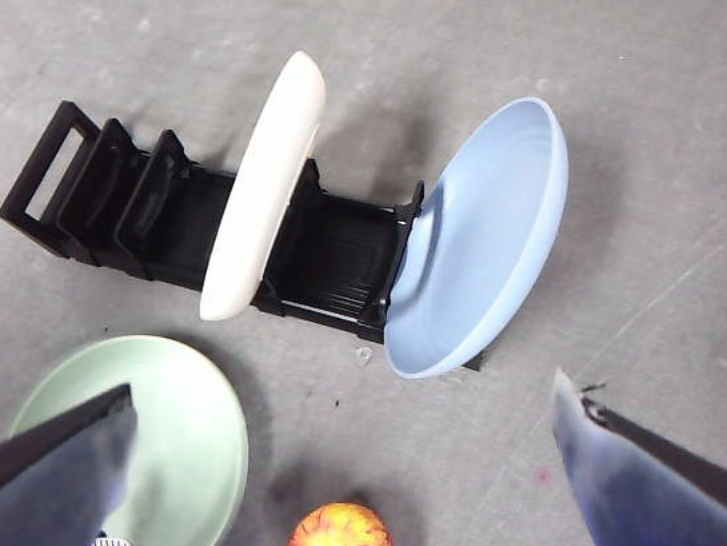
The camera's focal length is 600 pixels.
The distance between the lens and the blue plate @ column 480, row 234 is 432 mm.
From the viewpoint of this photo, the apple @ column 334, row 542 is 367 mm away.
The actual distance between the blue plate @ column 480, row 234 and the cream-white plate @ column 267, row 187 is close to 167 mm.
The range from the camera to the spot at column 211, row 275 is 361 mm.
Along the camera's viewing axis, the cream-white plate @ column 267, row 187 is 341 mm out.
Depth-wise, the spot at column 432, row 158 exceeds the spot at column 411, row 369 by 159 mm.
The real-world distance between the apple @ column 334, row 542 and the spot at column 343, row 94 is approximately 401 mm.
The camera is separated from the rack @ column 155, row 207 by 528 mm.
